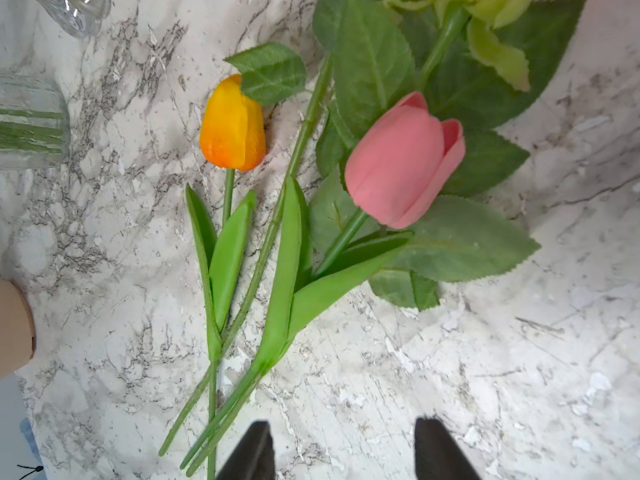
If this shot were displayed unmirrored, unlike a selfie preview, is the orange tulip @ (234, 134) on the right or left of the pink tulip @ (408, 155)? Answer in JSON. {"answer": "left"}
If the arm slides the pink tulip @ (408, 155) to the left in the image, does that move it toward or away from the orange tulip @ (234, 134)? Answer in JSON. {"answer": "toward"}
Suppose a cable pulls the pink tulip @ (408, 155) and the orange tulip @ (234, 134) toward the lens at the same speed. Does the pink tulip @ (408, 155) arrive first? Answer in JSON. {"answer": "yes"}
